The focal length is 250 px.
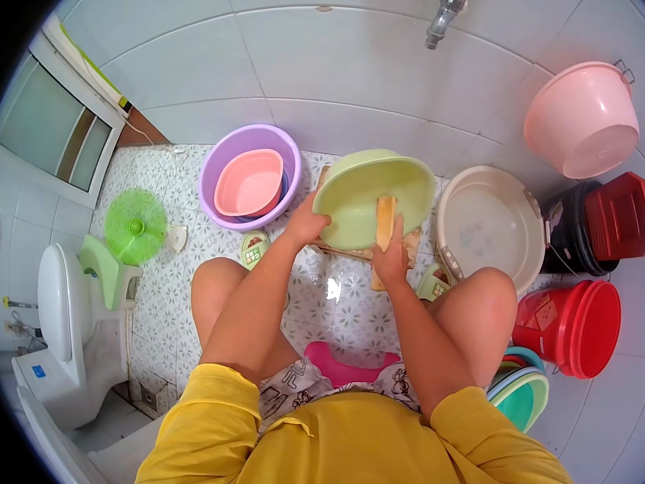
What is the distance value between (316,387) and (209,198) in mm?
633

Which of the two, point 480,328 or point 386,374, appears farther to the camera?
point 386,374

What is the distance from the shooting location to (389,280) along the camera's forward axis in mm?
422

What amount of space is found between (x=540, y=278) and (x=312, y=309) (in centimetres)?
95.3

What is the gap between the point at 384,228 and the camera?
20.56 inches

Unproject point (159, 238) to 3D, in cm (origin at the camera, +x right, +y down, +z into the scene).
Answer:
(-64.7, -1.4, 82.5)

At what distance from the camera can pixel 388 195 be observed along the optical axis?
0.55 meters

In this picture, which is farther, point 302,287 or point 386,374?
point 302,287

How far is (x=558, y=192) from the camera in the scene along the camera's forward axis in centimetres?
55.6

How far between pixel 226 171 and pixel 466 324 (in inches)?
29.87

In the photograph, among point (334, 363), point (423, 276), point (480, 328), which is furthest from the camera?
point (423, 276)

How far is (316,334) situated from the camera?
31.00 inches

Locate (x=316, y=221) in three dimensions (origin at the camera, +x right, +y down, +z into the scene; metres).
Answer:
(-0.009, -0.033, 0.412)

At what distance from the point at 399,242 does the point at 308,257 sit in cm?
41.6

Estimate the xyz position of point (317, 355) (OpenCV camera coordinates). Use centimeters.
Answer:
(-2.1, 34.0, 69.3)

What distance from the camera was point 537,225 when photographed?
61.6 centimetres

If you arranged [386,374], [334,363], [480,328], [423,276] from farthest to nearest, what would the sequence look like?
[423,276], [334,363], [386,374], [480,328]

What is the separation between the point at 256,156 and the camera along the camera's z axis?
28.27 inches

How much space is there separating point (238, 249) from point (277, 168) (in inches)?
12.80

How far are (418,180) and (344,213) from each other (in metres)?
0.19

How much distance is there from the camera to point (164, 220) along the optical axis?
90.8 cm

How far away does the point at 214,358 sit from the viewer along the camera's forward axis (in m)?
0.24

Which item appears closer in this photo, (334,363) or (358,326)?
(334,363)
